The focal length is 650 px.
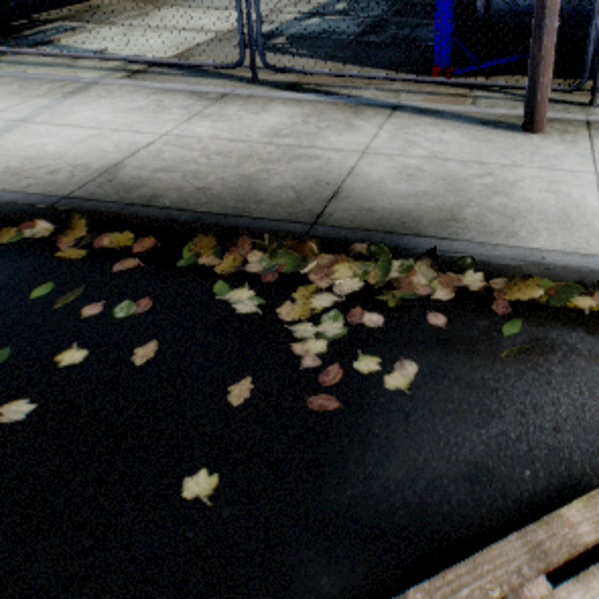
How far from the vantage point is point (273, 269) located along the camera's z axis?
168 inches

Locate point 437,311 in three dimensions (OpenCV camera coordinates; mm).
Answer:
(825, 61, 3779)

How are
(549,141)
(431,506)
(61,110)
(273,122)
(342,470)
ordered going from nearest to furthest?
(431,506), (342,470), (549,141), (273,122), (61,110)

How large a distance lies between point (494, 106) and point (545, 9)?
1.43 meters

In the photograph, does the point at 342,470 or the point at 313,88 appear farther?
the point at 313,88

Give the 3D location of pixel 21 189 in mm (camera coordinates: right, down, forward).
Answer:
(-1970, -841, 5075)

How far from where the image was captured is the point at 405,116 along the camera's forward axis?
6.10m

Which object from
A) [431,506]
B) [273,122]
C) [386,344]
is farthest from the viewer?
[273,122]

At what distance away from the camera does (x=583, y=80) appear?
600 cm

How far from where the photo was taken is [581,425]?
9.73 feet

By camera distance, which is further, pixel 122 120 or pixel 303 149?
pixel 122 120

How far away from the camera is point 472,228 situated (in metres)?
4.16

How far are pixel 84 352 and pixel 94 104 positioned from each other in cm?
391

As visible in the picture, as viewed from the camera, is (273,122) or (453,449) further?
(273,122)

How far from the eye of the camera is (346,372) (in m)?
3.42

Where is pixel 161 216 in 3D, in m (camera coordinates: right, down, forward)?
(-0.90, -0.59, 4.58)

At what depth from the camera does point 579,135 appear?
5.49m

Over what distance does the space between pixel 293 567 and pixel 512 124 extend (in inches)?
181

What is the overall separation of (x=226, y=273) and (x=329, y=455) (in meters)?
1.65

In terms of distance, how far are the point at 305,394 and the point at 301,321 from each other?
1.96 feet

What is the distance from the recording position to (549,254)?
151 inches

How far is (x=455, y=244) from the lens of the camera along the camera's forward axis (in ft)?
13.1

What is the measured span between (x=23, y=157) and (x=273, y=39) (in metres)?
4.75
